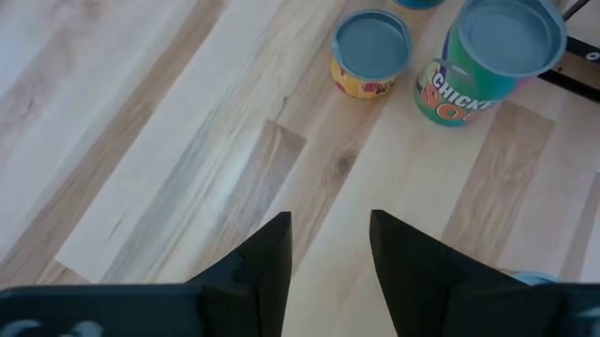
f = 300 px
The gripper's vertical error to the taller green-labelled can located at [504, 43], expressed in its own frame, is 6.7 centimeters up.
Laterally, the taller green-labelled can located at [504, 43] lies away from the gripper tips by 11.7 centimeters to the right.
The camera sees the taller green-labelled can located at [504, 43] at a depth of 19.0 centimeters.
